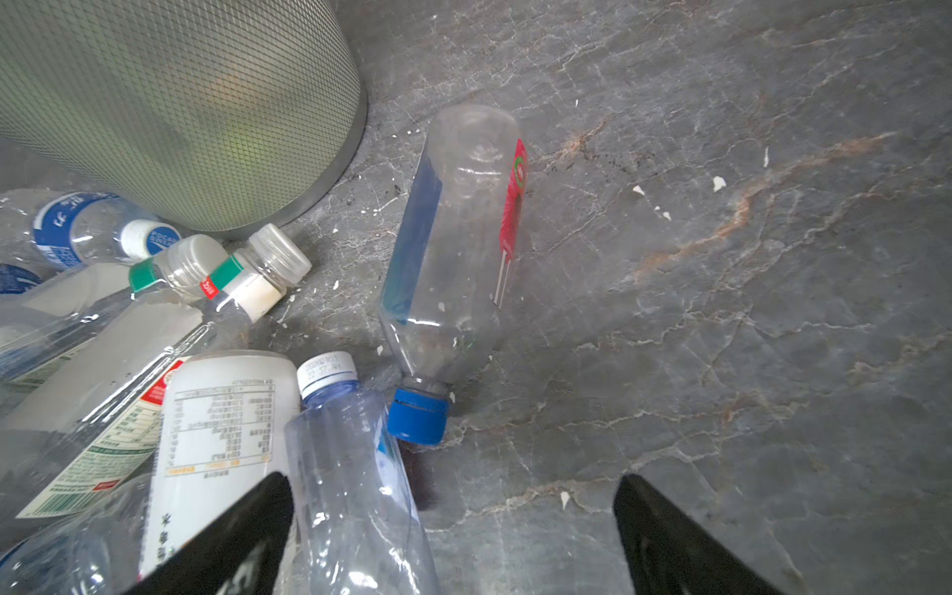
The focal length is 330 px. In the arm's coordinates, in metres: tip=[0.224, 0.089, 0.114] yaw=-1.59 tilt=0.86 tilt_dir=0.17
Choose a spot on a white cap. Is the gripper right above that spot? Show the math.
White cap: at (328, 368)
Going straight down, the gripper lands at: (490, 460)
Error right in the image ≈ -0.083 m
Error up in the image ≈ 0.045 m
Image right, in the arm's axes = (cos(yaw), sin(yaw)) = (cos(-1.59), sin(-1.59)) = (-0.019, -1.000)
Image up, in the arm's axes = (-sin(yaw), cos(yaw)) = (1.000, -0.019)
Move = error right × image right + error up × image up = -0.083 × (-0.019, -1.000) + 0.045 × (1.000, -0.019) = (0.047, 0.082) m
Goal = tip + move = (0.224, 0.089) + (0.047, 0.082) = (0.271, 0.171) m
Distance to move = √(0.047² + 0.082²) = 0.095 m
Lined up (within 0.02 m)? 0.095 ≥ 0.02, so no
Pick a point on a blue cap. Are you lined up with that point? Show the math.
Blue cap: at (418, 414)
Going straight down, the gripper lands at: (490, 460)
Error right in the image ≈ -0.029 m
Error up in the image ≈ 0.021 m
Image right, in the arm's axes = (cos(yaw), sin(yaw)) = (cos(-1.59), sin(-1.59)) = (-0.019, -1.000)
Image up, in the arm's axes = (-sin(yaw), cos(yaw)) = (1.000, -0.019)
Move = error right × image right + error up × image up = -0.029 × (-0.019, -1.000) + 0.021 × (1.000, -0.019) = (0.022, 0.029) m
Goal = tip + move = (0.224, 0.089) + (0.022, 0.029) = (0.246, 0.118) m
Distance to move = √(0.022² + 0.029²) = 0.036 m
Lined up (within 0.02 m)? 0.036 ≥ 0.02, so no
